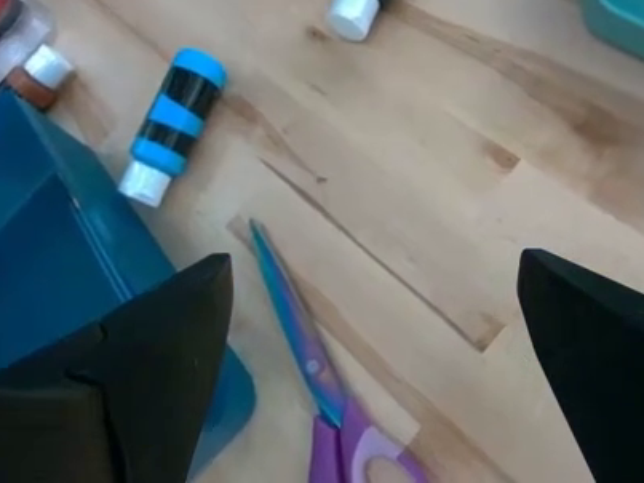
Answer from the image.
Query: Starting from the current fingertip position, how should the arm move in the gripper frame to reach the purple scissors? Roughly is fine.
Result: Left 5 mm, down 135 mm and forward 87 mm
